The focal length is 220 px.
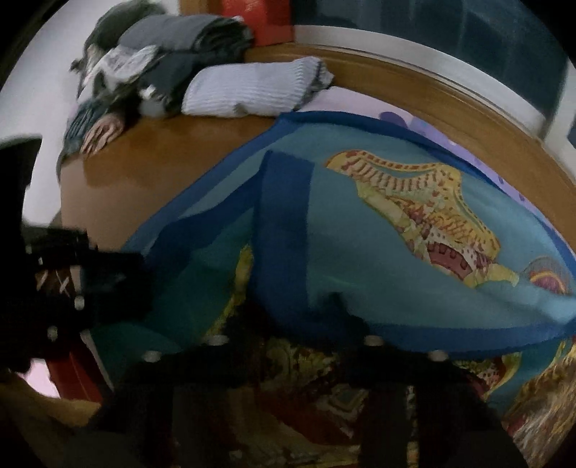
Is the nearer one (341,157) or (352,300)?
(352,300)

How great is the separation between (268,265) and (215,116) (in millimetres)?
279

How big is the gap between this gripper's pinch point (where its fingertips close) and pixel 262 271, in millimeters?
28

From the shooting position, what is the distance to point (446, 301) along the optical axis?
11.3cm

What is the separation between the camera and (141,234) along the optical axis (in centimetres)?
17.5

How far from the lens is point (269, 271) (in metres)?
0.137

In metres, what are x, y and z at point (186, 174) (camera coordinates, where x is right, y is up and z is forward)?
(-0.118, 0.077, 0.223)

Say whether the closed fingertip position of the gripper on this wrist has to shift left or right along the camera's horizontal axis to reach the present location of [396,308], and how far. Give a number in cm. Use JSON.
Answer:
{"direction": "right", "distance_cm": 6.2}

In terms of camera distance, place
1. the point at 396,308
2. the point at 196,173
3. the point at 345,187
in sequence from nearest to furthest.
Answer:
1. the point at 396,308
2. the point at 345,187
3. the point at 196,173

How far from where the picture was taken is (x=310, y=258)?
0.139 m

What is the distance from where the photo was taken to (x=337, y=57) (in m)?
0.237

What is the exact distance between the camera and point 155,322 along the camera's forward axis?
0.417ft

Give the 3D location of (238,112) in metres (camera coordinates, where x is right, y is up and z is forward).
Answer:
(-0.075, 0.188, 0.273)

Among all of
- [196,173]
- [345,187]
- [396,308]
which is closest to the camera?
[396,308]

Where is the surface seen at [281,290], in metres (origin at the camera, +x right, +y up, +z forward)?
(-0.005, -0.029, 0.130)

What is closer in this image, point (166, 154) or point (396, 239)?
point (396, 239)

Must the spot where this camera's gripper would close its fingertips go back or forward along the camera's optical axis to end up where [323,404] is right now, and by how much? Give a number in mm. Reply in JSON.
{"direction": "back", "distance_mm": 34}

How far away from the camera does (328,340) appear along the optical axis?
11.3 centimetres

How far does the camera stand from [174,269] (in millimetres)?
148

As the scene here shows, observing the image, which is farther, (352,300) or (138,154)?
(138,154)

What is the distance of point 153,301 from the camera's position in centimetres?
13.5

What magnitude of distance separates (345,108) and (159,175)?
24.9cm

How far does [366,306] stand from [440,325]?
0.169ft

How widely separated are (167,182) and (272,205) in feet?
0.489

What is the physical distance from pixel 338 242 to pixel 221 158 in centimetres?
17.2

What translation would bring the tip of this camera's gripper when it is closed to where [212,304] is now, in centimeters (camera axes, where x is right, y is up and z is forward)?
(-5.3, -0.4, 0.7)

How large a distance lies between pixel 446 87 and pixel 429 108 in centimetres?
4.2
